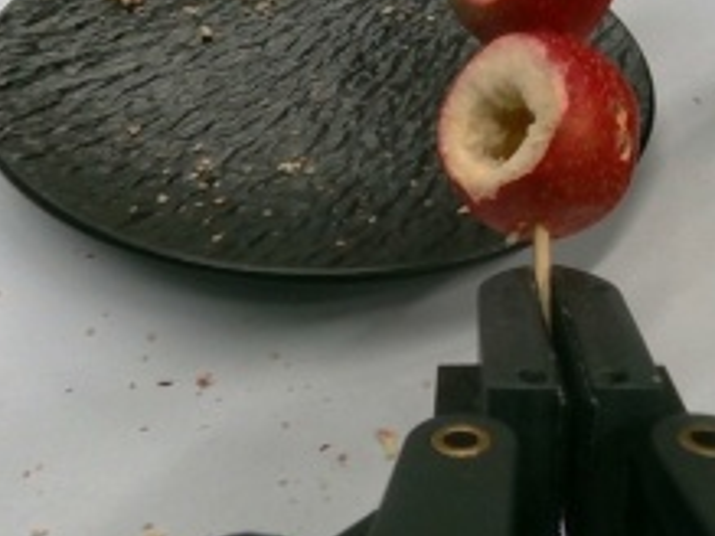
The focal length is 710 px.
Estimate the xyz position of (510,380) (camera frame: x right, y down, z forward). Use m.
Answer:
(0.017, 0.013, 0.078)

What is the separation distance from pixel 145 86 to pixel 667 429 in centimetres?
20.8

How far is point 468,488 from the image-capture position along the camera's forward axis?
6.3 centimetres

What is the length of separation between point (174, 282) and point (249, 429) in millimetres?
51

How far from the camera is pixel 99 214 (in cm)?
18.1

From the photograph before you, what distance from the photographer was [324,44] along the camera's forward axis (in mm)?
261

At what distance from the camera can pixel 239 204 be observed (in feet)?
0.642

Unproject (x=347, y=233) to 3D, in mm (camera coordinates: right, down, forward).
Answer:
(-2, -9, 183)

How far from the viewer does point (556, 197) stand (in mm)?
90

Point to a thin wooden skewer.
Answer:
(537, 263)

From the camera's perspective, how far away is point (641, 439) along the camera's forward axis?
7.1 cm

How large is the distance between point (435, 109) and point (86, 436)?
14.1 centimetres

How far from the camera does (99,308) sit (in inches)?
7.49

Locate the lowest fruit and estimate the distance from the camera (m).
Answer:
(537, 135), 0.089 m

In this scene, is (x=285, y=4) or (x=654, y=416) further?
(x=285, y=4)

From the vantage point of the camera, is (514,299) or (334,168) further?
(334,168)

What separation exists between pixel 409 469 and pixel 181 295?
13.6 centimetres

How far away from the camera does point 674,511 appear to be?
0.061 metres

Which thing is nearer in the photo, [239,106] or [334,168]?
[334,168]
